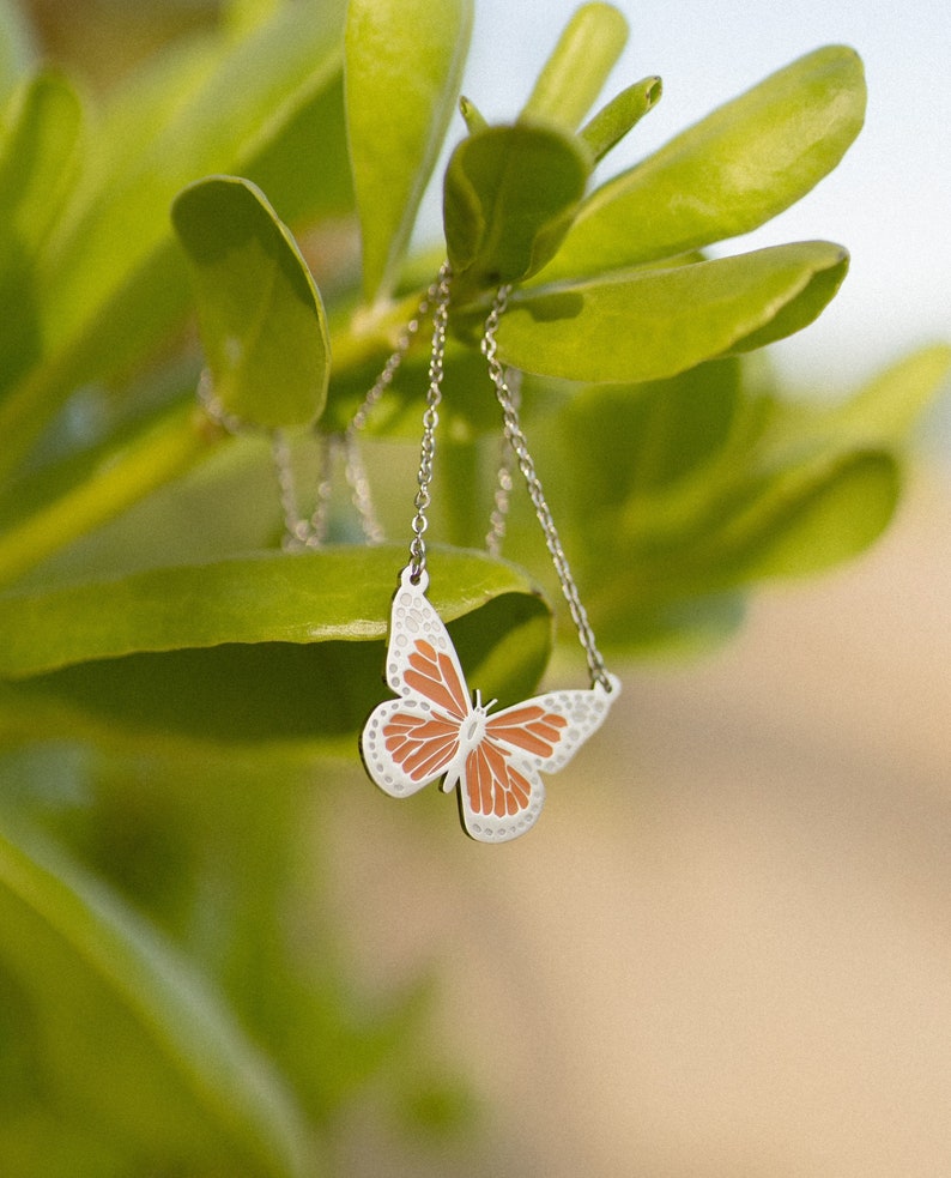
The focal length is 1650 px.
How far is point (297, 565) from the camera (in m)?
0.181
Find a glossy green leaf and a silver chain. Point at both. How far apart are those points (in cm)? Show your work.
Glossy green leaf: pixel (668, 314), depth ≈ 17.2 cm
Silver chain: pixel (535, 490), depth ≈ 20.5 cm
Difference in the image plane ≈ 2.1 cm
Depth difference = 20.5 − 17.2 = 3.3 cm
Straight-line distance = √(difference in the image plane² + depth difference²) = √(2.1² + 3.3²) = 3.9 cm
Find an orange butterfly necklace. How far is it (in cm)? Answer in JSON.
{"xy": [432, 660], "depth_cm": 18.9}
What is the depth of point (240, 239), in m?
0.187
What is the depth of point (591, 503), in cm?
26.8
